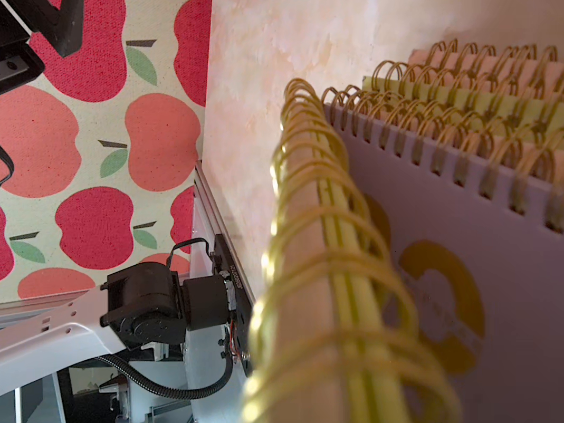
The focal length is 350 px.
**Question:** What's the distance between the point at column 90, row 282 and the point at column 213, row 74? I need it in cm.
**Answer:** 49.5 cm.

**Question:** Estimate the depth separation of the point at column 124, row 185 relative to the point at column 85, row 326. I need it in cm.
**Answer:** 31.0 cm.

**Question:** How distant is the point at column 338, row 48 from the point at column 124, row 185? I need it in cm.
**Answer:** 56.7 cm.

